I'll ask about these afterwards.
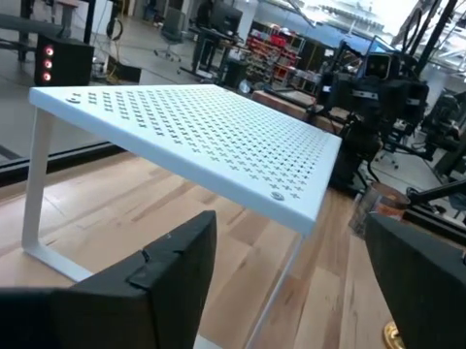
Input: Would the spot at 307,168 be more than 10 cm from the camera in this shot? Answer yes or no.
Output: Yes.
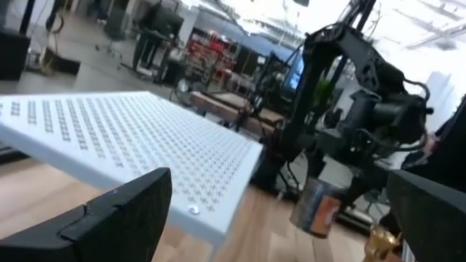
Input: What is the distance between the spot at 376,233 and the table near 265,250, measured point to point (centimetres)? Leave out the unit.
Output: 20.8
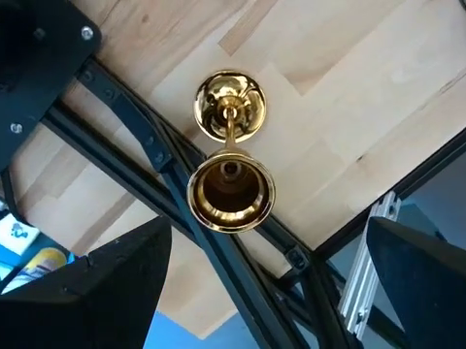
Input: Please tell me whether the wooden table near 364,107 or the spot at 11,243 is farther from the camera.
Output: spot at 11,243
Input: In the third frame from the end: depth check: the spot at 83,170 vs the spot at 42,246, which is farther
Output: spot at 83,170
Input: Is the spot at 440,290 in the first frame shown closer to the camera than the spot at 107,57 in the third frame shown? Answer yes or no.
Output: Yes.
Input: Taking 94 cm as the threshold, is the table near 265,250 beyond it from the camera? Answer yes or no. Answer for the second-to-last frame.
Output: No.
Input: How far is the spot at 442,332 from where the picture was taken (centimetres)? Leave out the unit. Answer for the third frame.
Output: 7.0
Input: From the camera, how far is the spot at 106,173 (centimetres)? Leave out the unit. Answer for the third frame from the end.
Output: 46.9
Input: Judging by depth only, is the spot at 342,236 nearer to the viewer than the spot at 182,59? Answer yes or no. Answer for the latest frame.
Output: No.
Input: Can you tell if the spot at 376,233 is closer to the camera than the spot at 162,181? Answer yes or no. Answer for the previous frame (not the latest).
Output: No.
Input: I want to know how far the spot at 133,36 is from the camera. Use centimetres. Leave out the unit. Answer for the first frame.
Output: 414.9
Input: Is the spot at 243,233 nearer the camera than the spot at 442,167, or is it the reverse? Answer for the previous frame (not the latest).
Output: spot at 243,233
